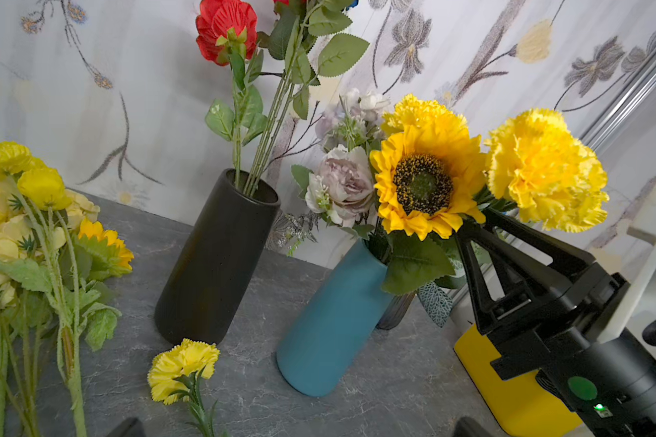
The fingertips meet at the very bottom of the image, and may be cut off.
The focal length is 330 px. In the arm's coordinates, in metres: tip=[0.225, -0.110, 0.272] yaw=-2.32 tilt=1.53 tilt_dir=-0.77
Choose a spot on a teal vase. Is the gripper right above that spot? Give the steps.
Teal vase: pixel (330, 323)
Going straight down, the gripper lands: below the picture
Offset right in the picture ≈ 0.127 m
Offset up in the picture ≈ 0.253 m
Picture right, in the arm's axes = (cos(yaw), sin(yaw)) = (cos(-2.32), sin(-2.32)) = (-0.681, -0.732)
Picture up, in the arm's axes = (-sin(yaw), cos(yaw)) = (0.732, -0.681)
Move = offset right × picture right + offset up × picture up = 0.127 × (-0.681, -0.732) + 0.253 × (0.732, -0.681) = (0.099, -0.265) m
Goal = tip + move = (0.225, -0.110) + (0.099, -0.265) = (0.324, -0.375) m
Distance to move = √(0.099² + (-0.265)²) = 0.283 m
Lined up (within 0.02 m)? 0.283 ≥ 0.02, so no
